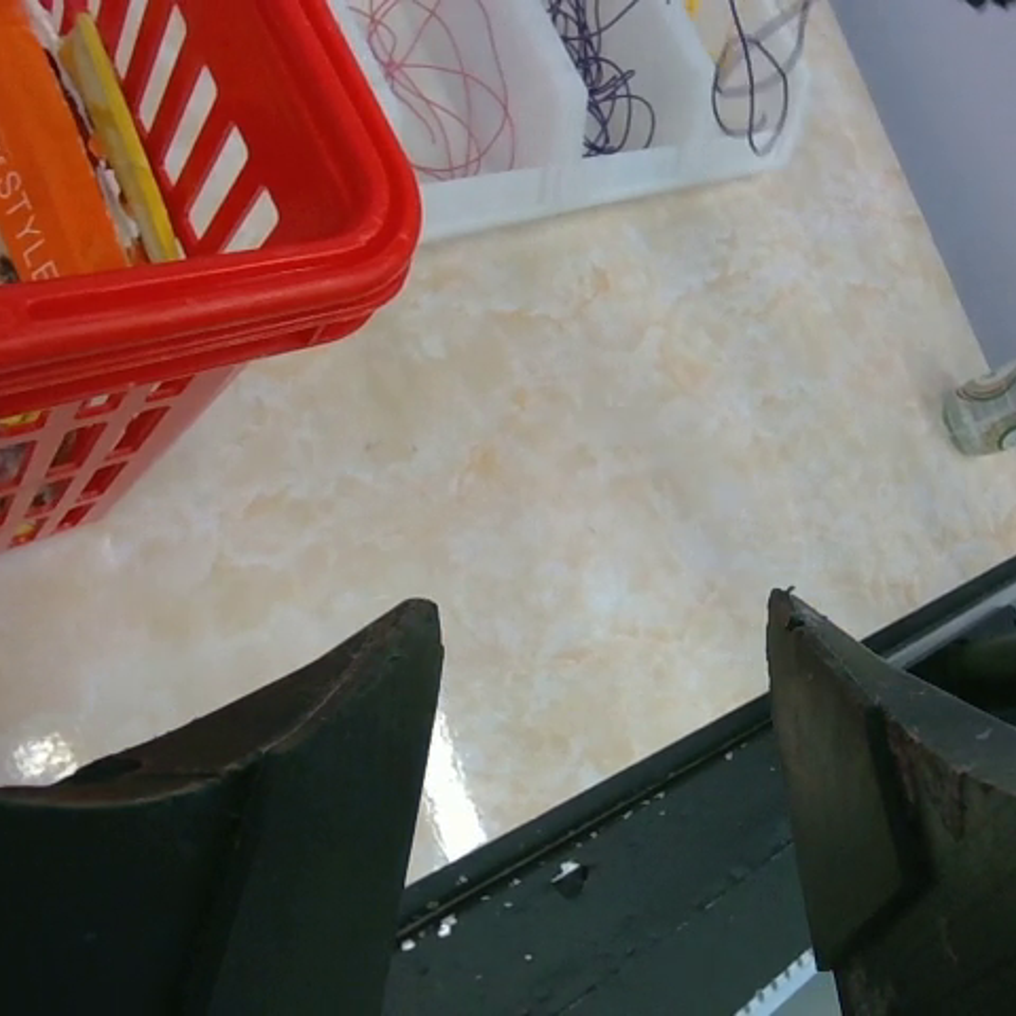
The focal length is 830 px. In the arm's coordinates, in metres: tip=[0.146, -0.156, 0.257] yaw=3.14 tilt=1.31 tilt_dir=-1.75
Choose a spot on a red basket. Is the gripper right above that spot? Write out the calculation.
Red basket: at (225, 233)
Spot straight below the gripper: (280, 740)
Offset right in the image ≈ -0.069 m
Offset up in the image ≈ 0.098 m
Image right, in the arm's axes = (cos(yaw), sin(yaw)) = (cos(3.14), sin(3.14)) = (-1.000, 0.002)
Image up, in the arm's axes = (-sin(yaw), cos(yaw)) = (-0.002, -1.000)
Move = offset right × image right + offset up × image up = -0.069 × (-1.000, 0.002) + 0.098 × (-0.002, -1.000) = (0.069, -0.098) m
New position = tip + move = (0.146, -0.156) + (0.069, -0.098) = (0.215, -0.254) m
Distance to move = √(0.069² + (-0.098)²) = 0.120 m
Lined up (within 0.02 m)? 0.120 ≥ 0.02, so no
